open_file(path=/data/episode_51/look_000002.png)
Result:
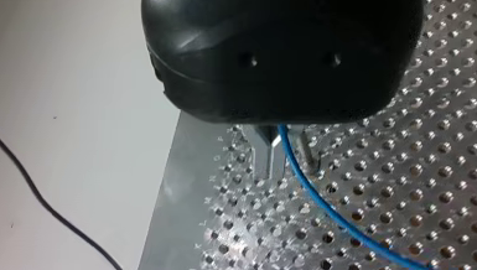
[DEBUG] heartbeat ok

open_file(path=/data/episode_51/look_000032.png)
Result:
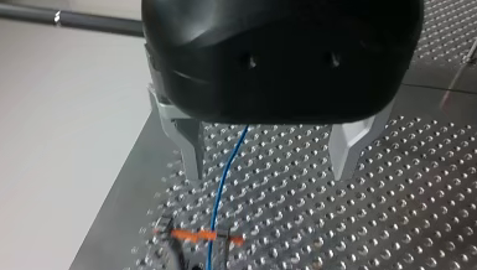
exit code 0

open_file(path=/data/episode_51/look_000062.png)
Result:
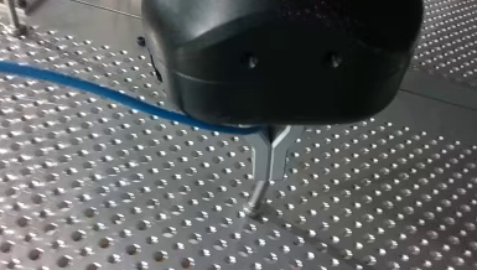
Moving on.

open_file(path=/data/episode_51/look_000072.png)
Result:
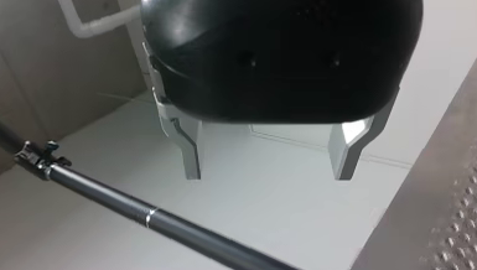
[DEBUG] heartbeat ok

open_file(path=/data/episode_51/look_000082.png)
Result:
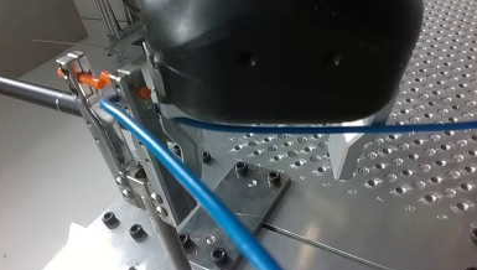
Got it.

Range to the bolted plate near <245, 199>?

285 mm.

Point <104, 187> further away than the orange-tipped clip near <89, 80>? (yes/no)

Yes.

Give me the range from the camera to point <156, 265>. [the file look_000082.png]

Close to 254 mm.

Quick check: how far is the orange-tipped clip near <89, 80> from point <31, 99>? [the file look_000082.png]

Somewhere around 530 mm.

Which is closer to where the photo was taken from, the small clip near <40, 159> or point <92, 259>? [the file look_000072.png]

the small clip near <40, 159>

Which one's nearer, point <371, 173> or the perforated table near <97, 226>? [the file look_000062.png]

The perforated table near <97, 226> is closer.

